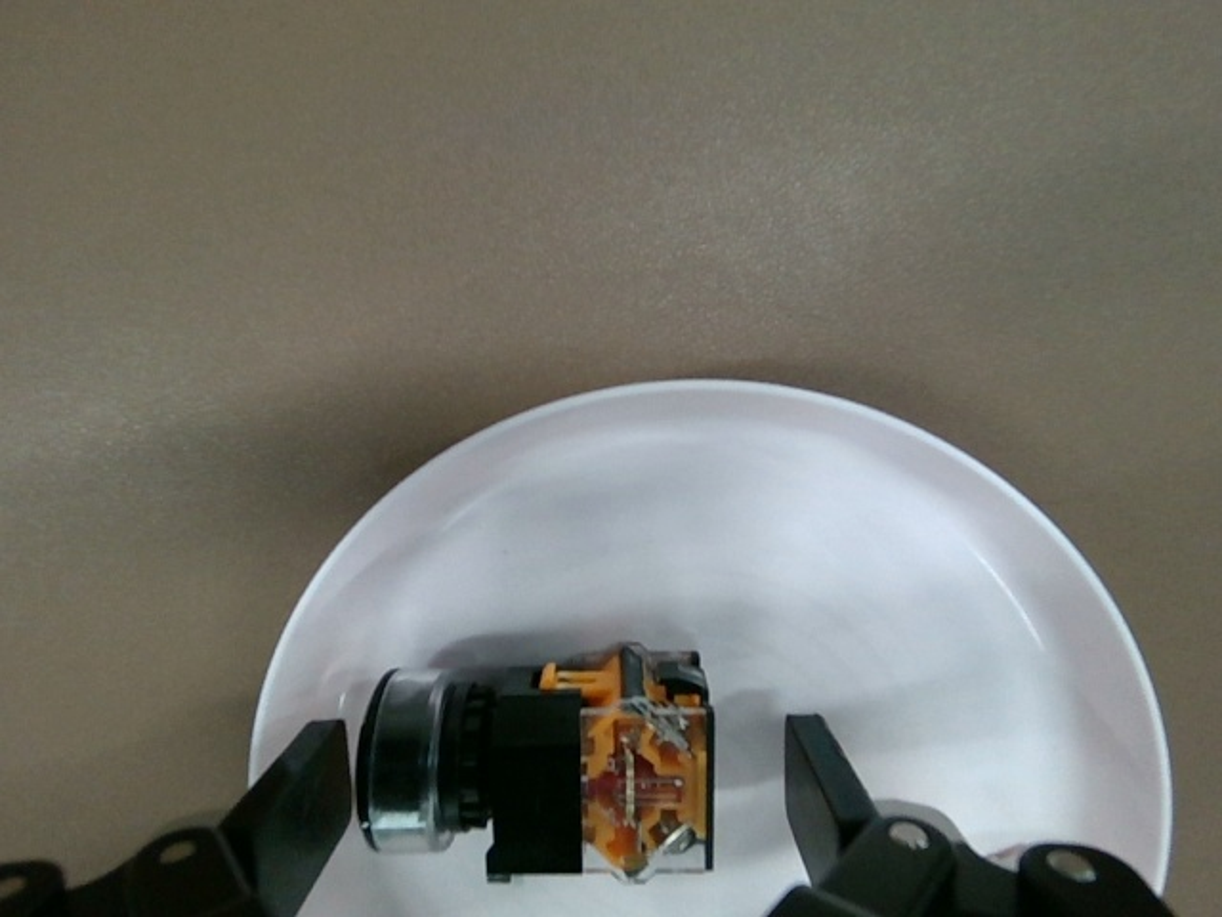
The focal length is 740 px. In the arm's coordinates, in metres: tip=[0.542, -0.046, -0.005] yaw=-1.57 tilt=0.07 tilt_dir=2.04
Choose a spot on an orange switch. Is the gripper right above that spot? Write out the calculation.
Orange switch: pixel (545, 768)
Going straight down, the gripper lands at: (566, 730)
Offset right in the picture: about -0.001 m
Offset up in the picture: about 0.006 m (measured in the arm's xy plane; from this camera angle, the point appears below the landing spot)
Picture right, in the arm's axes = (cos(yaw), sin(yaw)) = (cos(-1.57), sin(-1.57)) = (0.001, -1.000)
Picture up, in the arm's axes = (-sin(yaw), cos(yaw)) = (1.000, 0.001)
Move = offset right * picture right + offset up * picture up = -0.001 * (0.001, -1.000) + 0.006 * (1.000, 0.001) = (0.006, 0.001) m
Goal = tip + move = (0.542, -0.046) + (0.006, 0.001) = (0.548, -0.045) m
Distance to move = sqrt(0.006^2 + 0.001^2) = 0.006 m
Lined up (within 0.02 m)? 0.006 < 0.02, so yes
